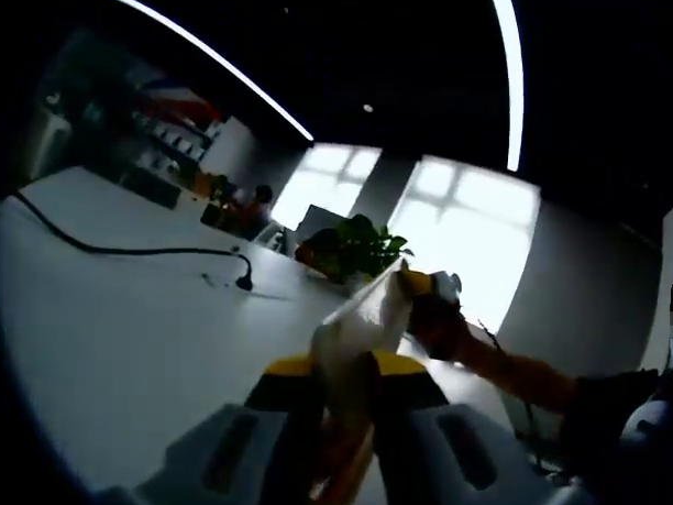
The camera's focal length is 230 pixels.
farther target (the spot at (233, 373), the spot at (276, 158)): the spot at (276, 158)
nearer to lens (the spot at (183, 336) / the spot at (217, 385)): the spot at (217, 385)
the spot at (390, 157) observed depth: 3.06 metres
